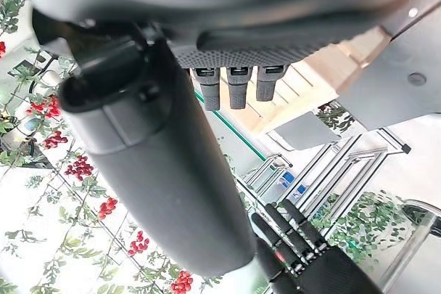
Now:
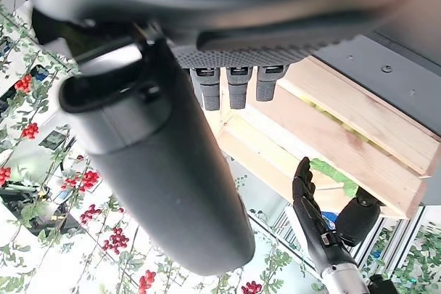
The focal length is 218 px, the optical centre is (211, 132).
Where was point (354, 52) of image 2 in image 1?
out of view
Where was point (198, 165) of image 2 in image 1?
on the gripper
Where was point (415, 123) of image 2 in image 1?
hidden
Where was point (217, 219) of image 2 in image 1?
on the gripper
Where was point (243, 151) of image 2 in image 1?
hidden
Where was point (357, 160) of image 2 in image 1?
hidden
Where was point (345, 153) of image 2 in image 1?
hidden
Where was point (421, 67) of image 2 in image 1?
out of view
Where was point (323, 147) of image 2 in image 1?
hidden
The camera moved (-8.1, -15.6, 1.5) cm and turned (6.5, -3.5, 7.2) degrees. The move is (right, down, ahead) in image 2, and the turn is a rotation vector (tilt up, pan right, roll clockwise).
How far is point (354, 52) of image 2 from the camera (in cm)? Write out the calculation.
Match in image 1: out of view, so can't triangulate
Depth by eye ≈ 32.6 cm
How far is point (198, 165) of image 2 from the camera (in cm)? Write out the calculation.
Match in image 1: it moves with the camera, so can't triangulate
Depth by eye ≈ 6.7 cm
